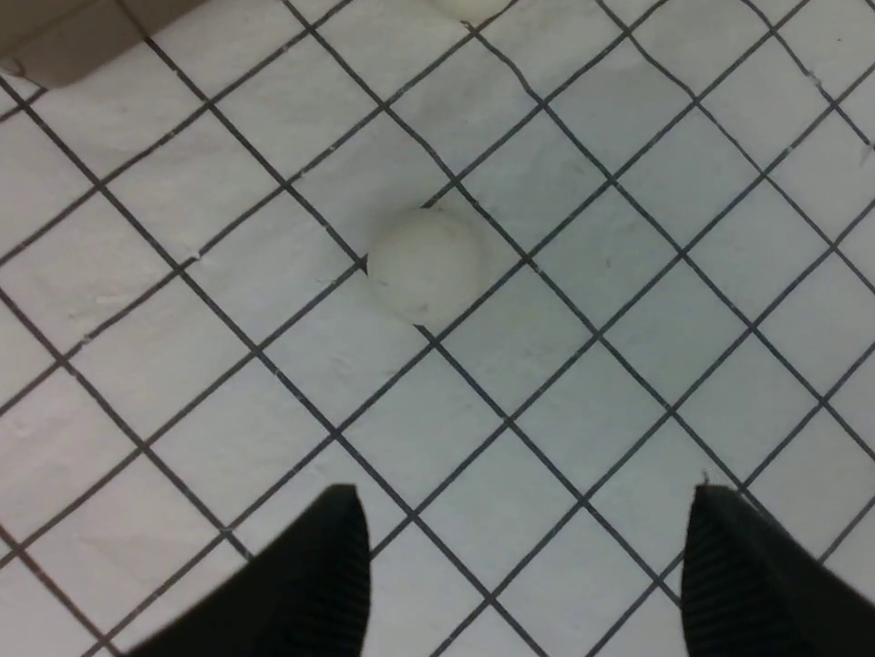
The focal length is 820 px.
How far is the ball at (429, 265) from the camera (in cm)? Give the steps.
Actual span ≈ 3.9 cm
Opposite edges: (393, 313), (464, 220)
Span in the image = √((464 − 393)² + (313 − 220)²) = 117 px
Depth = focal length × actual span / span in the image = 820 × 3.9 / 117 = 27.3 cm
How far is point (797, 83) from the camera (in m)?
0.341
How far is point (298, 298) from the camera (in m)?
0.292
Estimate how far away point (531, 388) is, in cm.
30.2
